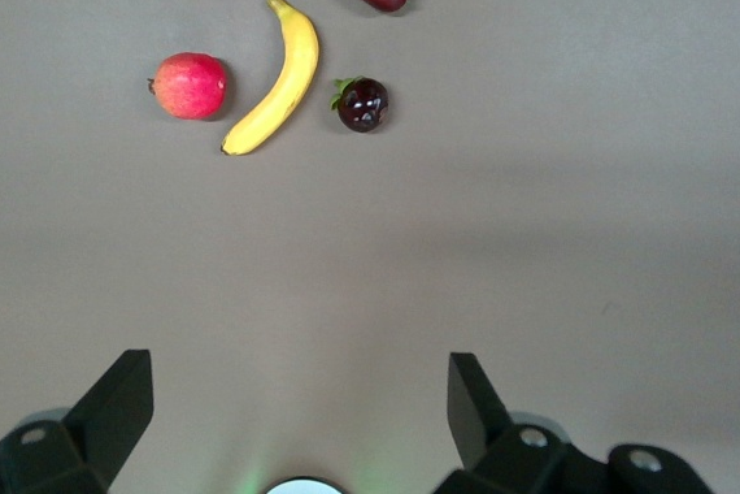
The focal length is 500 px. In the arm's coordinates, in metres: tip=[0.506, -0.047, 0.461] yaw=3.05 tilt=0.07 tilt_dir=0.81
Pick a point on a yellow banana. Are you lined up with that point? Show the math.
Yellow banana: pixel (279, 103)
Going straight down, the gripper lands at: (340, 183)
Gap right in the image ~ -0.066 m
Gap up in the image ~ 0.097 m
Image right, in the arm's axes = (cos(yaw), sin(yaw)) = (cos(3.05), sin(3.05)) = (-0.996, 0.091)
Image up, in the arm's axes = (-sin(yaw), cos(yaw)) = (-0.091, -0.996)
Move = gap right * image right + gap up * image up = -0.066 * (-0.996, 0.091) + 0.097 * (-0.091, -0.996) = (0.057, -0.103) m
Goal = tip + move = (0.506, -0.047) + (0.057, -0.103) = (0.563, -0.150) m
Distance to move = sqrt(0.057**2 + (-0.103)**2) = 0.118 m
Lined up (within 0.02 m)? 0.118 >= 0.02, so no
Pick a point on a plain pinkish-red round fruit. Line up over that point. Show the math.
Plain pinkish-red round fruit: pixel (187, 85)
Going straight down, the gripper lands at: (340, 183)
Gap right in the image ~ -0.162 m
Gap up in the image ~ 0.119 m
Image right, in the arm's axes = (cos(yaw), sin(yaw)) = (cos(3.05), sin(3.05)) = (-0.996, 0.091)
Image up, in the arm's axes = (-sin(yaw), cos(yaw)) = (-0.091, -0.996)
Move = gap right * image right + gap up * image up = -0.162 * (-0.996, 0.091) + 0.119 * (-0.091, -0.996) = (0.151, -0.133) m
Goal = tip + move = (0.506, -0.047) + (0.151, -0.133) = (0.657, -0.180) m
Distance to move = sqrt(0.151**2 + (-0.133)**2) = 0.201 m
Lined up before the move (within 0.02 m)? 0.201 >= 0.02, so no
